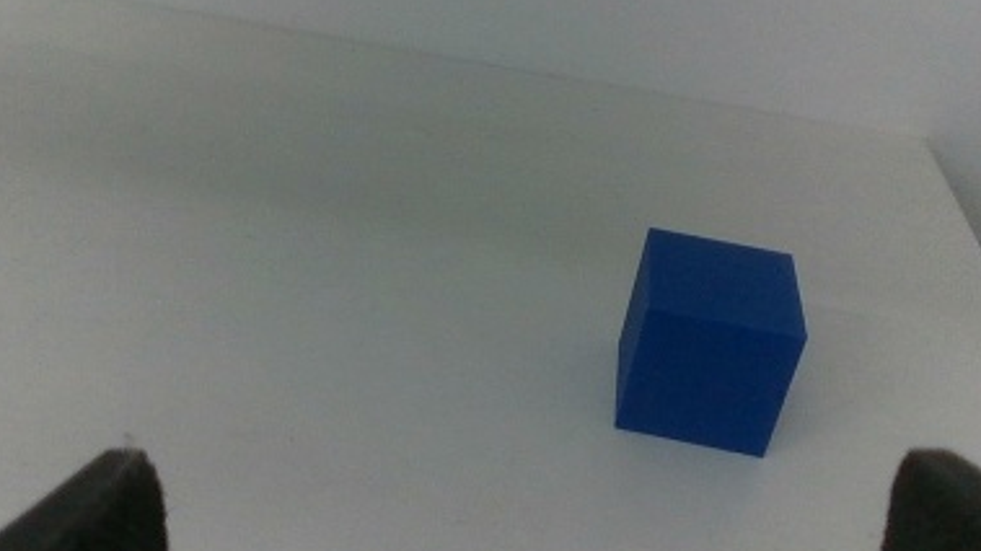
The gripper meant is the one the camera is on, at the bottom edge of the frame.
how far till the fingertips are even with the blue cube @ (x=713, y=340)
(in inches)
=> 8.9 in.
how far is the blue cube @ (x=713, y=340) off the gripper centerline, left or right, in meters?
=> Right: 0.071 m.
